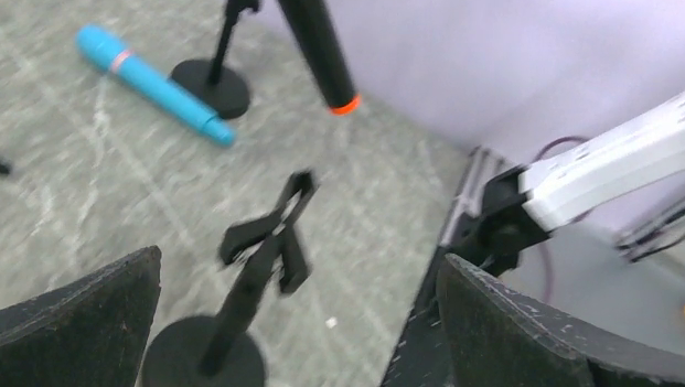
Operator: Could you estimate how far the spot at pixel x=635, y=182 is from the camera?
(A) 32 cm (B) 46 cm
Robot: (B) 46 cm
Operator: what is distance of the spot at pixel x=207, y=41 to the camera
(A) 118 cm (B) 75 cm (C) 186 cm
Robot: (B) 75 cm
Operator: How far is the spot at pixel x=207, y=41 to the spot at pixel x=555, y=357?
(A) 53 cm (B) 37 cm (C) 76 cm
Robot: (C) 76 cm
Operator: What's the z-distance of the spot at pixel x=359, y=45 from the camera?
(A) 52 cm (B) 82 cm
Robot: (B) 82 cm
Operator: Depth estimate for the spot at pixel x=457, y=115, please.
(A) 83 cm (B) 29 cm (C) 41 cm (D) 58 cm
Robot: (A) 83 cm
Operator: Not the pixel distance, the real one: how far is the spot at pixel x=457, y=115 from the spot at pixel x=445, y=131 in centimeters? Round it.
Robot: 4 cm
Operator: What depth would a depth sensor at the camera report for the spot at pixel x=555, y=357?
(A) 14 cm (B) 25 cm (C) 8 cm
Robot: (C) 8 cm
